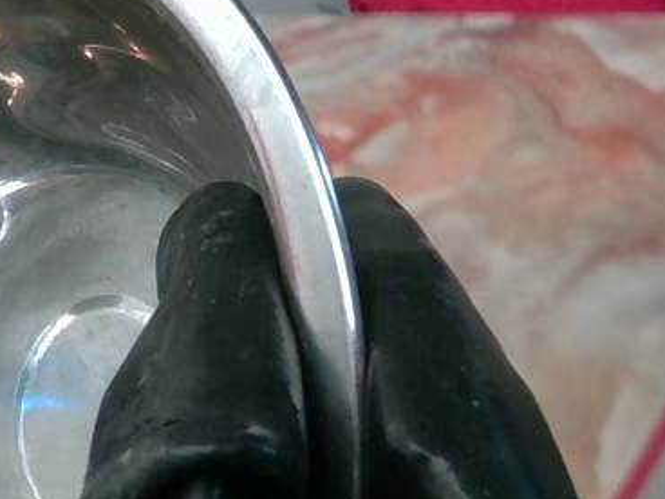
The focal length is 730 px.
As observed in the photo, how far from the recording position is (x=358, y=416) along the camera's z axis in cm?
6.0

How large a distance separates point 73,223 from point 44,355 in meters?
0.027

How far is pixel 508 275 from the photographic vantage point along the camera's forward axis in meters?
0.250

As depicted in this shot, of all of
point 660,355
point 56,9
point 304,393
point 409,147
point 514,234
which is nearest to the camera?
point 304,393

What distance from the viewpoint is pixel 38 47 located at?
116 mm

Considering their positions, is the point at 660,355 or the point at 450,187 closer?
the point at 660,355

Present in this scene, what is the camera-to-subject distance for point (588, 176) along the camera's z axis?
277 mm

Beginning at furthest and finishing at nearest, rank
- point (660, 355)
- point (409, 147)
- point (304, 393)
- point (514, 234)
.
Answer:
point (409, 147)
point (514, 234)
point (660, 355)
point (304, 393)

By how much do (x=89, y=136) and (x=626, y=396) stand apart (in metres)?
0.151

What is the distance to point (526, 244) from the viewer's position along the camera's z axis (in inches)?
10.13

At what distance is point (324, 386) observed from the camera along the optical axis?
61 millimetres

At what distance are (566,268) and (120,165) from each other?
0.161 metres

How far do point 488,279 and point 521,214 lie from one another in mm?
33

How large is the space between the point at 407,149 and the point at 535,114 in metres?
0.057

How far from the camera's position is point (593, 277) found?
0.762 feet

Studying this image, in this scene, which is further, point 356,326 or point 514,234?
point 514,234

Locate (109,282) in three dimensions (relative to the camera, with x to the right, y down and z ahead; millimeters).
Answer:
(-42, 6, 131)

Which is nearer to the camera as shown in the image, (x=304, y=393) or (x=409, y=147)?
(x=304, y=393)

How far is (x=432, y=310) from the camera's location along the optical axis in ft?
0.203

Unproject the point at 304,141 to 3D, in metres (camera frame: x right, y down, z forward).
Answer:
(-0.003, -0.010, 0.066)

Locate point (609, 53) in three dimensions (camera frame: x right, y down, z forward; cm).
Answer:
(12.7, -9.0, 34.8)

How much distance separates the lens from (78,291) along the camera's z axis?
0.134m
